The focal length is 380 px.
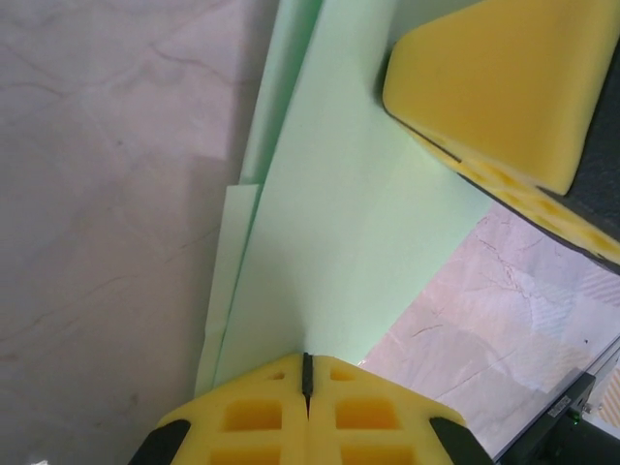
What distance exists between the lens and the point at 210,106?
60 millimetres

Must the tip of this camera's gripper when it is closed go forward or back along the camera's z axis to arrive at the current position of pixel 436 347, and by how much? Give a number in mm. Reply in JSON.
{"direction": "forward", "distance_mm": 50}

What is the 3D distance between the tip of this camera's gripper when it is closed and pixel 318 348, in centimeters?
0.8

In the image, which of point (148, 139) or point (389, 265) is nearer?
point (148, 139)

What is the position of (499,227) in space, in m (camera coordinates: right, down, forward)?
(0.075, -0.003, 0.146)

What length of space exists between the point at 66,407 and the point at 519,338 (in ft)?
0.712

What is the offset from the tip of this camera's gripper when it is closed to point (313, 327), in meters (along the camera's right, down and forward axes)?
(0.001, -0.012, 0.000)

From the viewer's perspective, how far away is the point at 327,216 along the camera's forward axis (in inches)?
3.33

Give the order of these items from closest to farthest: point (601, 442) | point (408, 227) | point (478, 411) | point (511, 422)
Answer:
point (408, 227) < point (478, 411) < point (511, 422) < point (601, 442)

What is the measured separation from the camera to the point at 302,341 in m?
0.092

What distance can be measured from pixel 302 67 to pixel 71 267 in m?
0.051

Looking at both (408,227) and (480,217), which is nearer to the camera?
(408,227)

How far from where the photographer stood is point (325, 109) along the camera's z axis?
7.5 cm

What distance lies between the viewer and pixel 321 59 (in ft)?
0.230

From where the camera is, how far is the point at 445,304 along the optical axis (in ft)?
0.445

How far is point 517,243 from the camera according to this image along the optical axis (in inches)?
6.39

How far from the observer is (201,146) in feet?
0.202

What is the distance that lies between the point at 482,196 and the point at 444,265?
2.7 centimetres

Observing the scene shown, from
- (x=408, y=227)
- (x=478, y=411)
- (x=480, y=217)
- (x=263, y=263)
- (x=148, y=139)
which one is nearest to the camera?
(x=148, y=139)

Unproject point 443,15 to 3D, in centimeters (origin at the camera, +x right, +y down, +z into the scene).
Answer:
(3.2, -5.1, 8.7)

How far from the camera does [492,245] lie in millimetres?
147

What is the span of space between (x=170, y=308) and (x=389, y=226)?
0.059 m

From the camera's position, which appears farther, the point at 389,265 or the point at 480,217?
the point at 480,217

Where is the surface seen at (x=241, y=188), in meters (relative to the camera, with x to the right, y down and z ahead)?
(-0.011, -0.008, 0.069)

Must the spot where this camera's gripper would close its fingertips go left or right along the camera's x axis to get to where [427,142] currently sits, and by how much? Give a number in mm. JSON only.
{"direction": "right", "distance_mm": 28}

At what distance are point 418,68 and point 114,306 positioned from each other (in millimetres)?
69

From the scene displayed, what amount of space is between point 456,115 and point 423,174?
0.118 feet
